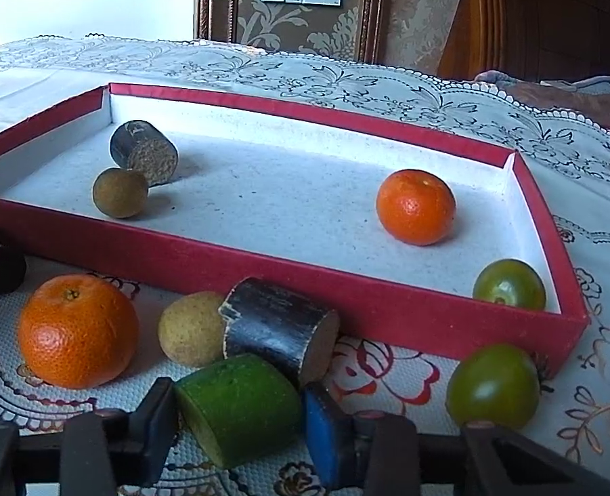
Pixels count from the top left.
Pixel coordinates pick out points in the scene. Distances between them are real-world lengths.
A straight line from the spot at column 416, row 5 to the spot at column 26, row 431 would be one hundred twenty-two centimetres long.
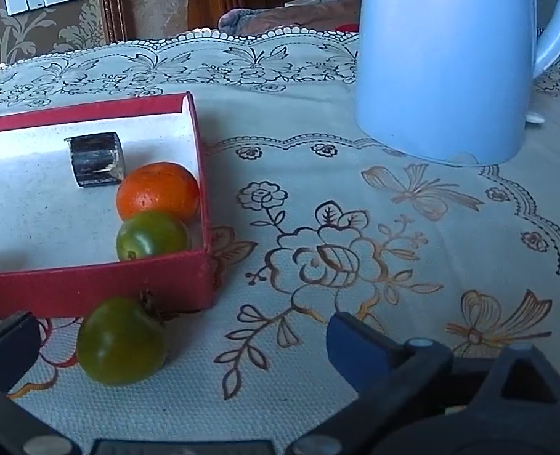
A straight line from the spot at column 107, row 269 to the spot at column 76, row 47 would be ninety-five centimetres long.
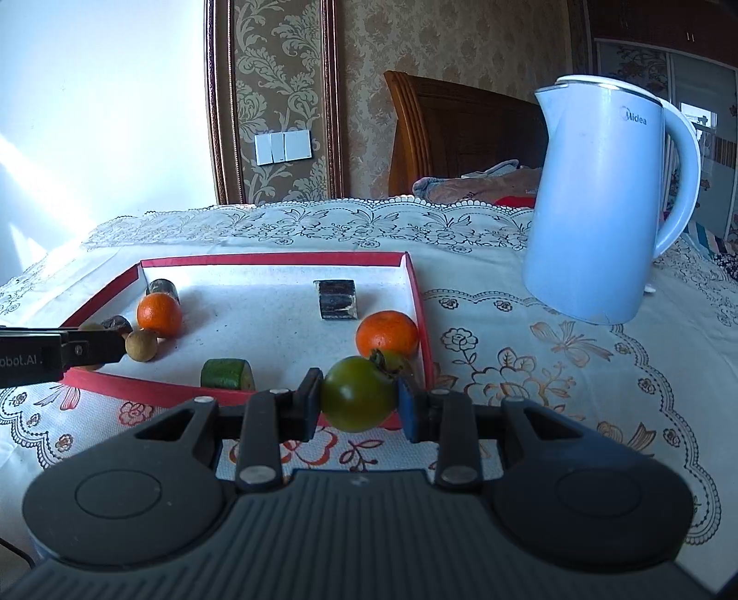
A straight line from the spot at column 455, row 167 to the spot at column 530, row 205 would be thirty-five centimetres long.
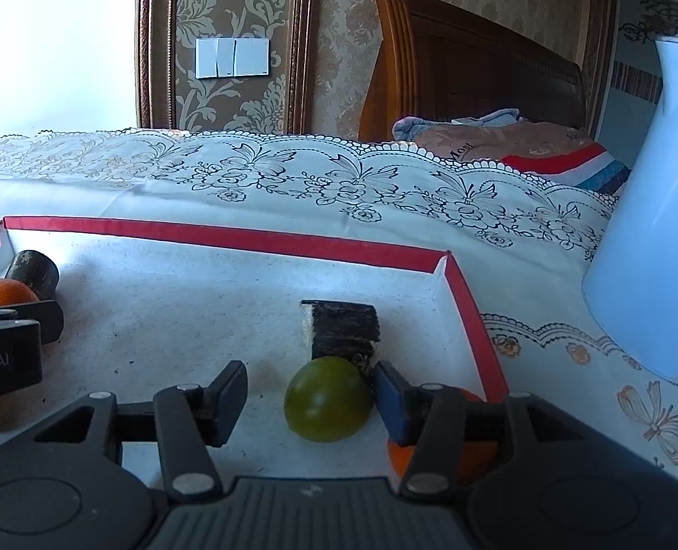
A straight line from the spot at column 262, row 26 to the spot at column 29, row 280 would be eighty-two centimetres long.
